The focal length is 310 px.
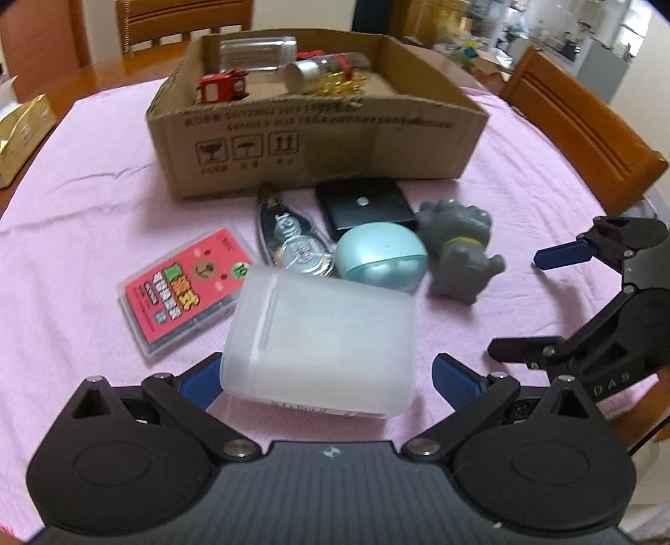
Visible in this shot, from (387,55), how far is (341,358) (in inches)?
15.82

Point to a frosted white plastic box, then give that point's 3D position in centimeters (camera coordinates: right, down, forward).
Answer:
(323,336), at (-0.3, 2.1, 12.4)

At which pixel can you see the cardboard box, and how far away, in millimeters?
[318, 138], 194 millimeters

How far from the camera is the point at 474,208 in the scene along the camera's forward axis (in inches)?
7.53

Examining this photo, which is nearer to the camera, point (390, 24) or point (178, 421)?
point (178, 421)

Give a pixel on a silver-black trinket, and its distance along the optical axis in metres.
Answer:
(289, 239), 0.192 metres

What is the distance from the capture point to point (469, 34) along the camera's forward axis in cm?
252.2

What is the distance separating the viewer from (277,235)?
0.633ft

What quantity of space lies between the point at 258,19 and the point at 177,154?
6.647 feet

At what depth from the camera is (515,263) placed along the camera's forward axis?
0.225 metres

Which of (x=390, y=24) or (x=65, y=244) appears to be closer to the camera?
(x=65, y=244)

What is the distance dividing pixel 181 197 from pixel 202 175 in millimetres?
26

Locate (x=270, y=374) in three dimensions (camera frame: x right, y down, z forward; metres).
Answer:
(-0.023, 0.035, 0.114)

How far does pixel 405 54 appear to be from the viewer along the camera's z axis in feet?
0.962

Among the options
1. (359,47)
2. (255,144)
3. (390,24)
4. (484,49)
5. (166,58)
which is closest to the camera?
(255,144)

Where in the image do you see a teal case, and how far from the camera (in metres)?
[381, 256], 0.182 metres

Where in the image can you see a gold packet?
[25,134]

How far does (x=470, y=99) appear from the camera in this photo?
21.6 centimetres

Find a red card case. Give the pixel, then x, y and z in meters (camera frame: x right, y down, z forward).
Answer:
(184,289), at (-0.084, 0.004, 0.165)

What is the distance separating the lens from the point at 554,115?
0.423 m

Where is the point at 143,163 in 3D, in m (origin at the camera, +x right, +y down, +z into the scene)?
(-0.169, -0.106, 0.229)

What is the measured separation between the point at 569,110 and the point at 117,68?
0.847 meters

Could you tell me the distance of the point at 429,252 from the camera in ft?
0.691
